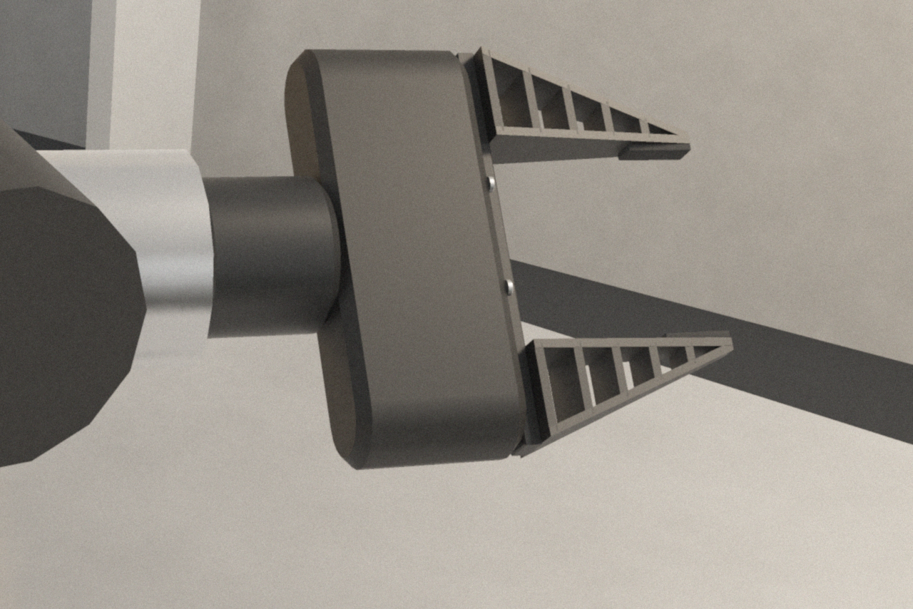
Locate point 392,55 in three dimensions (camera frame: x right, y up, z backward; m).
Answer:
(-0.020, 0.077, -0.628)

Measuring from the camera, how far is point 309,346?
1.030m

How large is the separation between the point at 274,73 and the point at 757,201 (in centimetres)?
68.9

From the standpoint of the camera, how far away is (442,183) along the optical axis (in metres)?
0.615

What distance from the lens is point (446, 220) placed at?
0.611 metres

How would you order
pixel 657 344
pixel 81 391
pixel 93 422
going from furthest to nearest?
pixel 93 422 → pixel 657 344 → pixel 81 391

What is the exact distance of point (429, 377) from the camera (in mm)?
591

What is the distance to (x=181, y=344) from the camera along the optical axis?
573 millimetres

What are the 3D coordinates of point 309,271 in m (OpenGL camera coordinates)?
(-0.042, 0.010, -0.585)

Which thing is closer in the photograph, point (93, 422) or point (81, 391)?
point (81, 391)

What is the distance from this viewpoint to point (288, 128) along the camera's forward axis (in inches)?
24.96

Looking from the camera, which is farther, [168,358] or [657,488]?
[657,488]

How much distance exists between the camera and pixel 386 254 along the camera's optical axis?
1.970 ft

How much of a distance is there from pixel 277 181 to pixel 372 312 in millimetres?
48

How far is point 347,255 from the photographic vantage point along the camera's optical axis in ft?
1.956

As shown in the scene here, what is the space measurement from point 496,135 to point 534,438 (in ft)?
0.318

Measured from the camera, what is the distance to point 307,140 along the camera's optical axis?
616 millimetres

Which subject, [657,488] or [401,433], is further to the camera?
[657,488]

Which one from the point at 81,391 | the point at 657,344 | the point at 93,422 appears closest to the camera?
the point at 81,391

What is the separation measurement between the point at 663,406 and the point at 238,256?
18.65 inches

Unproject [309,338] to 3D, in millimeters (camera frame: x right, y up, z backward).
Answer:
(-75, -17, -1038)

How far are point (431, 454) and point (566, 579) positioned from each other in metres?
0.279

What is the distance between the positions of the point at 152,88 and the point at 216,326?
2.087 m
